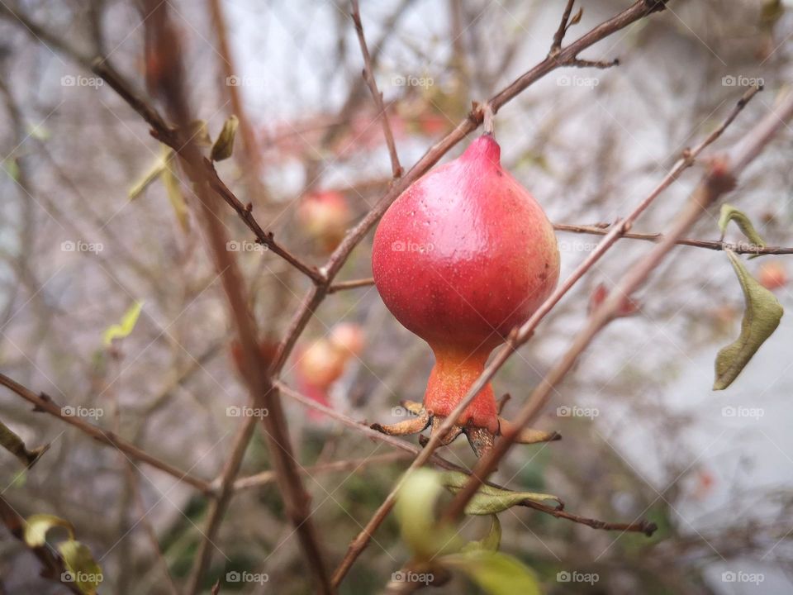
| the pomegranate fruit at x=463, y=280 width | 38mm |
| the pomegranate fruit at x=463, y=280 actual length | 63mm |
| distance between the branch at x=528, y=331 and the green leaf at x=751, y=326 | 59mm |
